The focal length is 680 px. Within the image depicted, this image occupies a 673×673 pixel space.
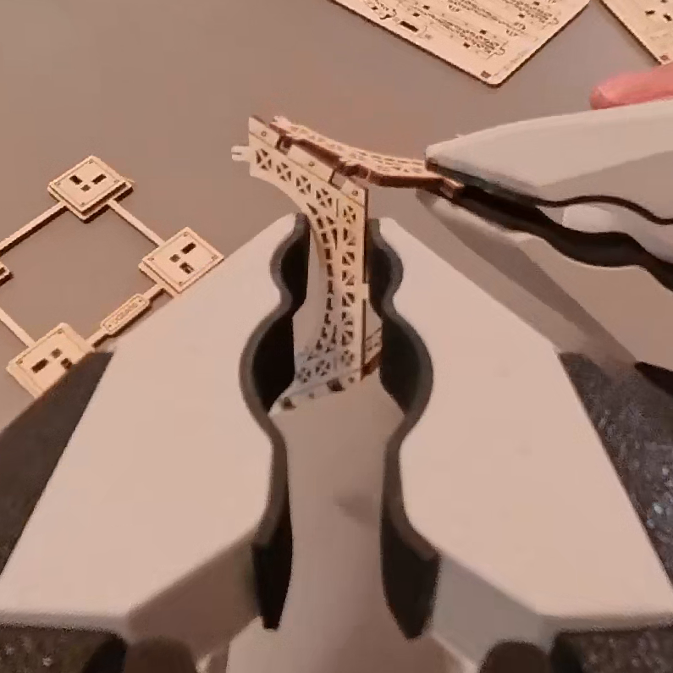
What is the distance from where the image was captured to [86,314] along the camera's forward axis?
25.5cm

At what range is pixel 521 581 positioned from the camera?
2.69 inches

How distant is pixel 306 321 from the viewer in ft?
0.489

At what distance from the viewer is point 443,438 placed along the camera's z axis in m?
0.084

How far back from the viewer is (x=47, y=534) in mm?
73

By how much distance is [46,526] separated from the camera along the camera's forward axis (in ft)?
0.241
